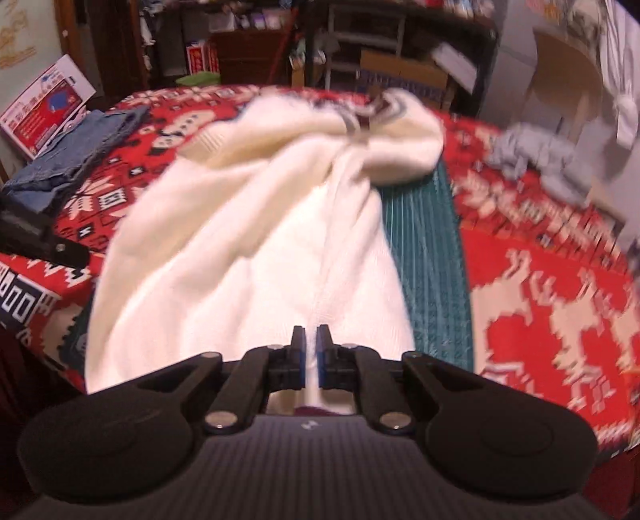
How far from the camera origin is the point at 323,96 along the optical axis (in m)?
0.476

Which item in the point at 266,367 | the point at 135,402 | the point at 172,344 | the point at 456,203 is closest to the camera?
the point at 135,402

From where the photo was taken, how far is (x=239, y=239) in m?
0.197

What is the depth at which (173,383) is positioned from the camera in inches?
2.80

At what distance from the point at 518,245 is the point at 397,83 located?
1448 mm

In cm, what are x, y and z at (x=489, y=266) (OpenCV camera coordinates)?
(16.3, 0.5, 23.4)

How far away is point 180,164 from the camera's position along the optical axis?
0.240 m

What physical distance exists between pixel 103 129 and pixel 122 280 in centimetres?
34.0

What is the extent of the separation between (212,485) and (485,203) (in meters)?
0.353

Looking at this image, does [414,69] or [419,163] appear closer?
[419,163]

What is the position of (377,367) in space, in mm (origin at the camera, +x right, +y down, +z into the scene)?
(20, 31, 80)

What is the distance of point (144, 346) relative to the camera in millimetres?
151

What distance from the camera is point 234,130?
0.848ft

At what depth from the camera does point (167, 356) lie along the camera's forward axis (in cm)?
15.2

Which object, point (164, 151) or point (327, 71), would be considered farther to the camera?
point (327, 71)

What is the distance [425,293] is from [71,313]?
292 millimetres

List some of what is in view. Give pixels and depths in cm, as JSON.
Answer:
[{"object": "grey garment", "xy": [536, 156], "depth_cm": 34.2}, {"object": "sweater", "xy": [248, 248], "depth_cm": 20.2}]

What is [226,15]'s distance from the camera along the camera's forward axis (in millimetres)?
1295
